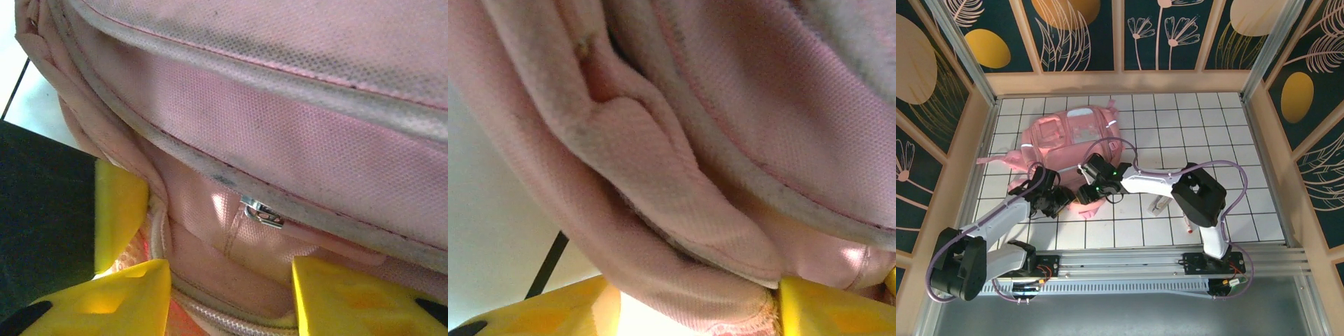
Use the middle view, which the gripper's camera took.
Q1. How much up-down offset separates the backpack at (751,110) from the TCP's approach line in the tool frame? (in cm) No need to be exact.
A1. up: 5

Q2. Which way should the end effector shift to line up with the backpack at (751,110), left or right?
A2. right

